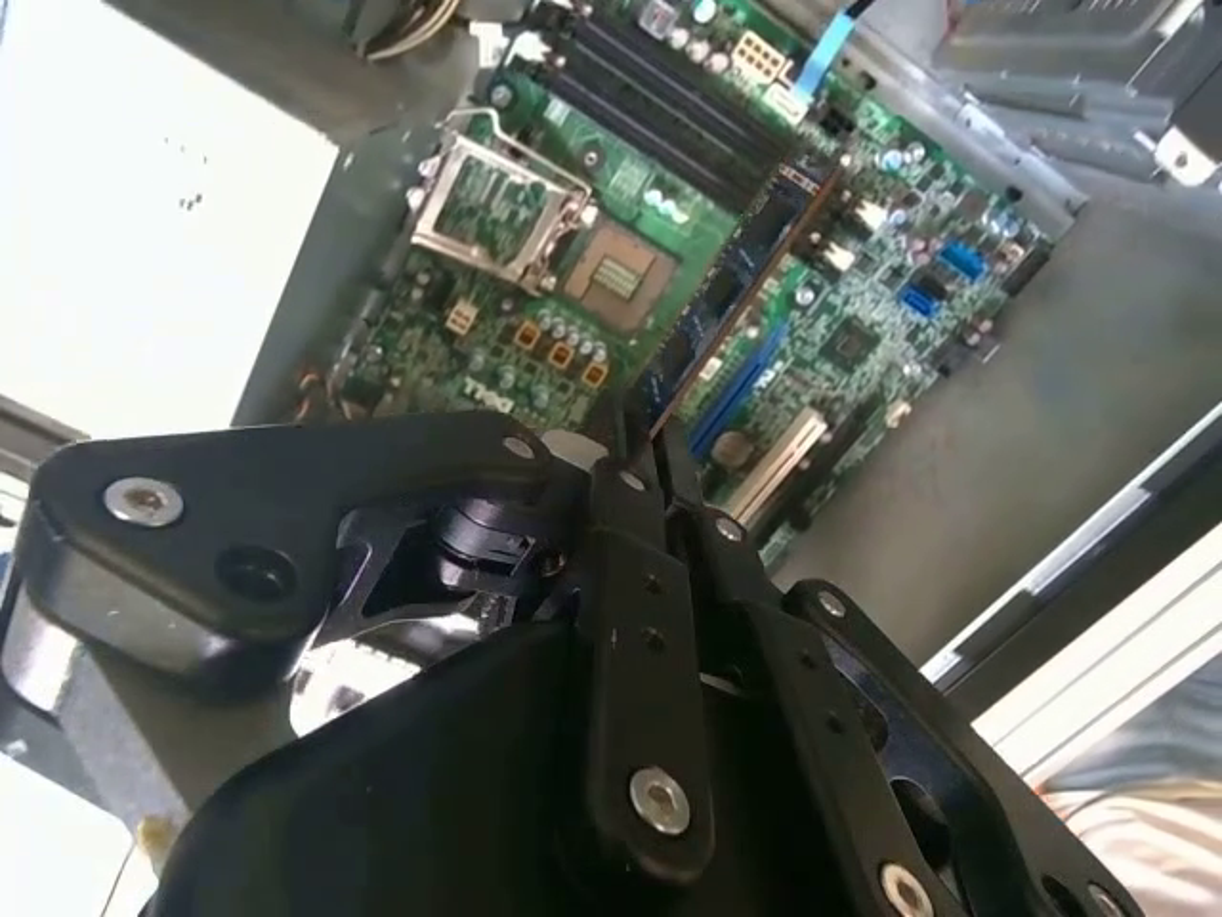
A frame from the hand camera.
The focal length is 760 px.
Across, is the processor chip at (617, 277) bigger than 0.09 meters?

Nope.

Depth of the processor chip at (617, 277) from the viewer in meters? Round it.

About 0.34 meters.

